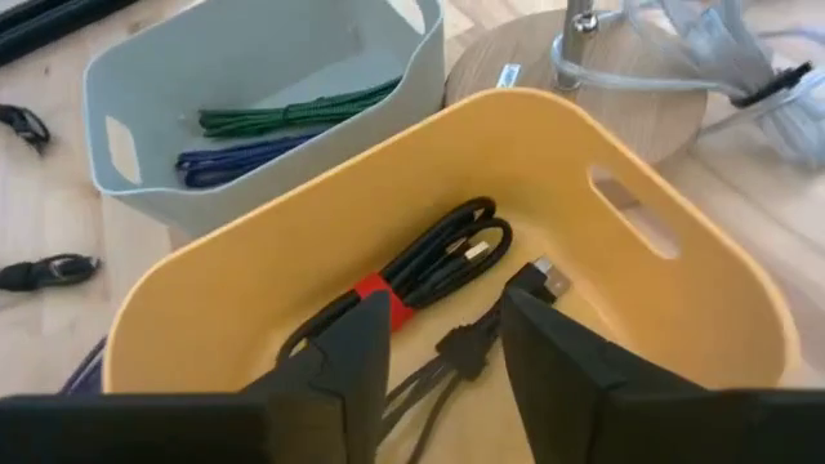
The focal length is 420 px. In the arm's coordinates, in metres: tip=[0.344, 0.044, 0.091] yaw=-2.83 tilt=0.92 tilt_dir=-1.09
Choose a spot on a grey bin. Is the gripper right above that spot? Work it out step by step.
Grey bin: at (245, 53)
Spot straight below the gripper: (479, 382)
Offset right in the image ≈ -0.149 m
Offset up in the image ≈ 0.234 m
Image right, in the arm's axes = (cos(yaw), sin(yaw)) = (cos(-2.83), sin(-2.83)) = (-0.952, -0.307)
Image up, in the arm's axes = (-sin(yaw), cos(yaw)) = (0.307, -0.952)
Move = offset right × image right + offset up × image up = -0.149 × (-0.952, -0.307) + 0.234 × (0.307, -0.952) = (0.214, -0.177) m
Target = tip + move = (0.344, 0.044) + (0.214, -0.177) = (0.558, -0.133) m
Length of the move = √(0.214² + (-0.177)²) = 0.278 m
Lined up (within 0.02 m)? 0.278 ≥ 0.02, so no
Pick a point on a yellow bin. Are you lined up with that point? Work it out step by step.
Yellow bin: at (689, 304)
Spot straight below the gripper: (479, 382)
Offset right in the image ≈ 0.075 m
Offset up in the image ≈ 0.012 m
Image right, in the arm's axes = (cos(yaw), sin(yaw)) = (cos(-2.83), sin(-2.83)) = (-0.952, -0.307)
Image up, in the arm's axes = (-sin(yaw), cos(yaw)) = (0.307, -0.952)
Move = offset right × image right + offset up × image up = 0.075 × (-0.952, -0.307) + 0.012 × (0.307, -0.952) = (-0.068, -0.034) m
Target = tip + move = (0.344, 0.044) + (-0.068, -0.034) = (0.276, 0.010) m
Length of the move = √((-0.068)² + (-0.034)²) = 0.076 m
Lined up (within 0.02 m)? 0.076 ≥ 0.02, so no
